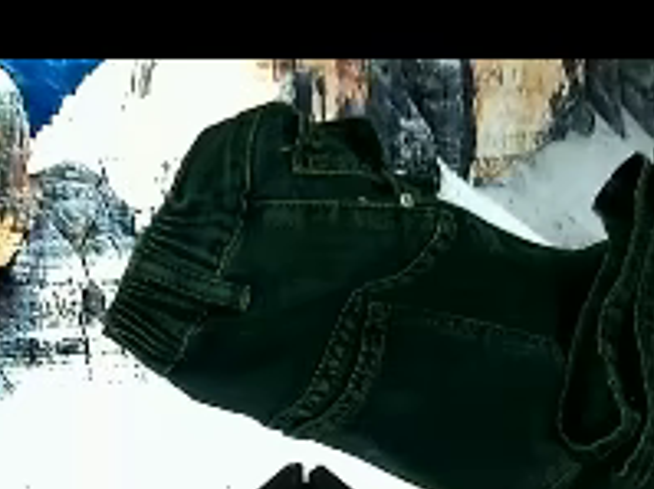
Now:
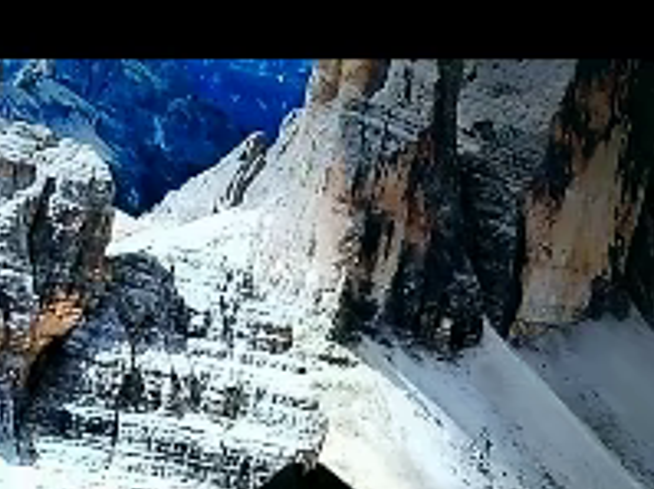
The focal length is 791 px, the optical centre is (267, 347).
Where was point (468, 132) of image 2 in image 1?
out of view
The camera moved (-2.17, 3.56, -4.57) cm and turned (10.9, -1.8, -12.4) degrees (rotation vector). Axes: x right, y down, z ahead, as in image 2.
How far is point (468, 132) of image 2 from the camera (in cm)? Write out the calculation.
Same point in image 1: out of view, so can't triangulate
Depth by eye ~ 54.8 cm
